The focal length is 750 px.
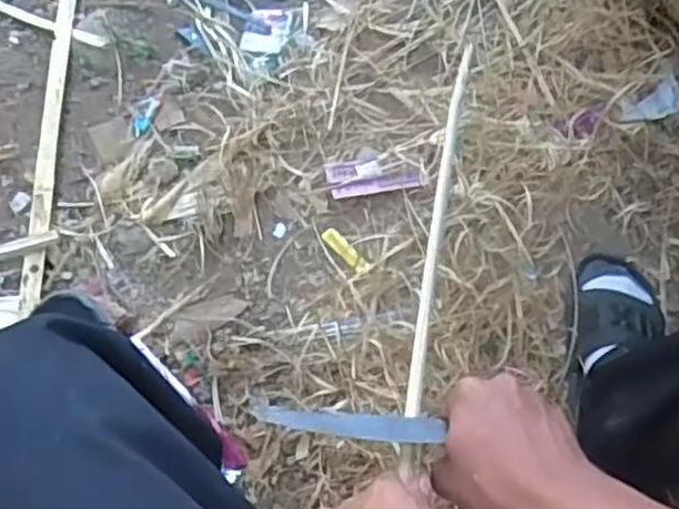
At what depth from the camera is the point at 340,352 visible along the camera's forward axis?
81.8cm

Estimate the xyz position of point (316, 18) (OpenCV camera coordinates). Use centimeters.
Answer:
(-3.1, -32.0, 101.7)

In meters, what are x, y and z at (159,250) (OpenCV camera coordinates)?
(-0.216, -0.005, 0.898)

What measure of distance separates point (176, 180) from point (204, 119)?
0.08 meters

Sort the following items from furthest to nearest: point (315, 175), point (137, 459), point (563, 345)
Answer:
point (315, 175) → point (563, 345) → point (137, 459)

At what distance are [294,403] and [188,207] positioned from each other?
10.71 inches

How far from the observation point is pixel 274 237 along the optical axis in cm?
90.8

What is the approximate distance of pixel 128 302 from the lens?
881mm

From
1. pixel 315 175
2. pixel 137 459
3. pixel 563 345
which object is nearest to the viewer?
pixel 137 459

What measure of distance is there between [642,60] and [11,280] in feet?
2.71

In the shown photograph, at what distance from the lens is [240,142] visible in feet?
2.98

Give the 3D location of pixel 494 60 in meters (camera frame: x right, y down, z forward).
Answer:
(0.203, -0.254, 0.989)

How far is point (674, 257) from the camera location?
2.913 feet

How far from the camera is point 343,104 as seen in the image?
96.3 centimetres

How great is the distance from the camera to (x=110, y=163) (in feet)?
3.03

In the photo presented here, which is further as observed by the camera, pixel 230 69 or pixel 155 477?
pixel 230 69

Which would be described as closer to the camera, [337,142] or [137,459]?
[137,459]

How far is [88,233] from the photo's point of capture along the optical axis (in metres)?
0.90

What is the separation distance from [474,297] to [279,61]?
1.310 ft

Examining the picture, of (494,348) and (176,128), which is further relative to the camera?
(176,128)

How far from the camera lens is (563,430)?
1.505 ft

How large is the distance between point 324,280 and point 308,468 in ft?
0.71

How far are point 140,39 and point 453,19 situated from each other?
0.42 meters
